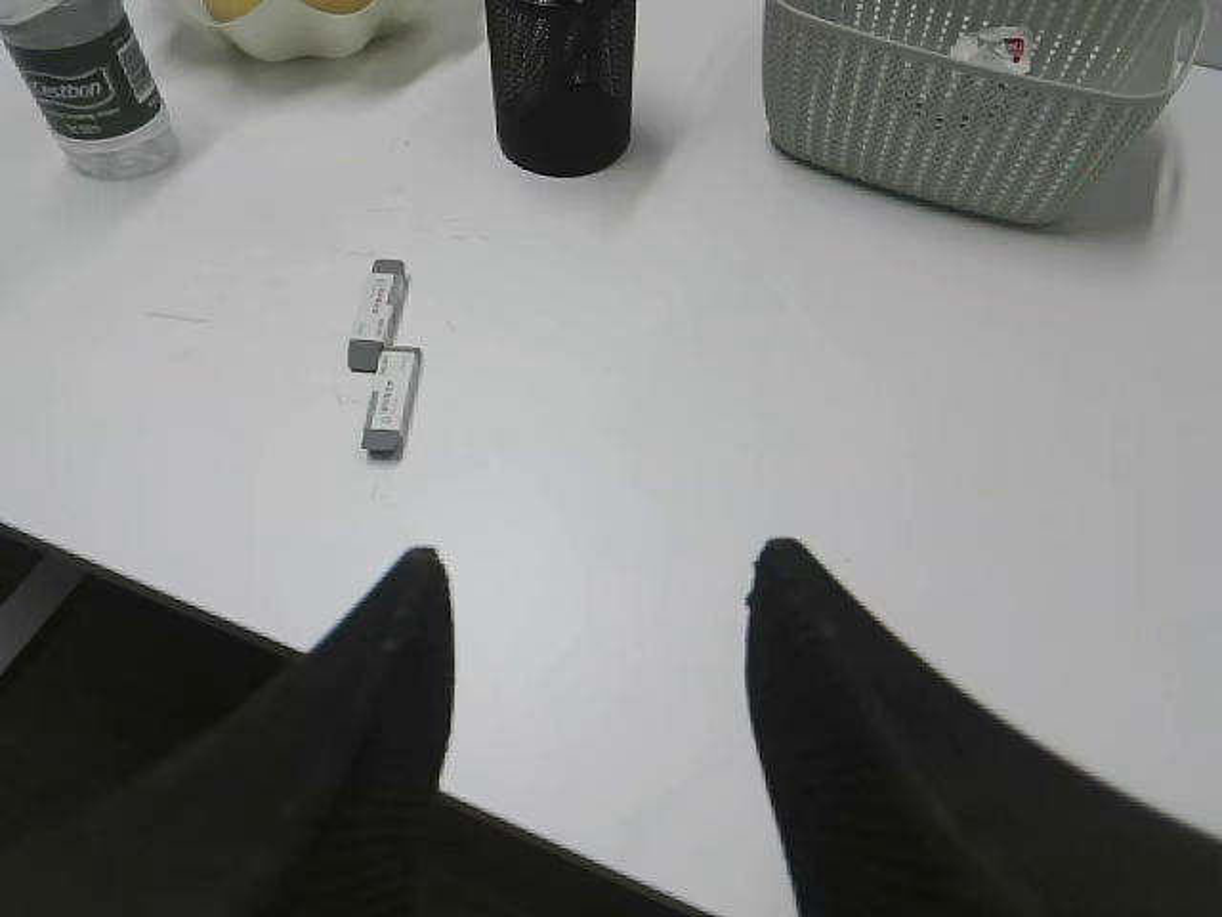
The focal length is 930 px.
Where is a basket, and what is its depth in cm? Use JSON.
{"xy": [867, 100], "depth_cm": 46.2}
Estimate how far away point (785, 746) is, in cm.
10.4
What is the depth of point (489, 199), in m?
0.496
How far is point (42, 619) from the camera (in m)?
1.200
